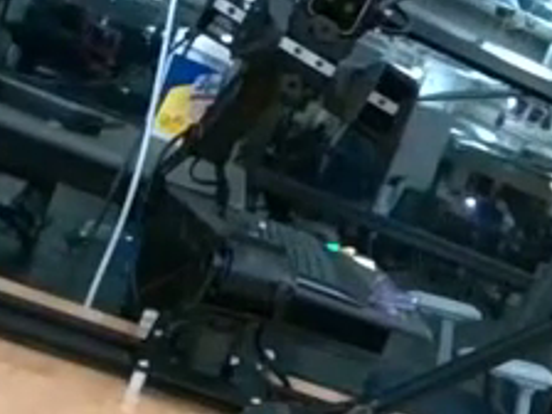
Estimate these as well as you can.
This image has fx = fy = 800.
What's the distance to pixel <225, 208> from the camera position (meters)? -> roughly 0.763m
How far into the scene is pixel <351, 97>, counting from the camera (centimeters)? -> roughly 66.1cm
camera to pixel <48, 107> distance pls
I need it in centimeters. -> roughly 122.7cm
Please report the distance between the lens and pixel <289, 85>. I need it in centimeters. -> roughly 68.1cm
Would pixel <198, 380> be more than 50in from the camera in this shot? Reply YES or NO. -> NO
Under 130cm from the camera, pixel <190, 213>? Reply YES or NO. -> YES
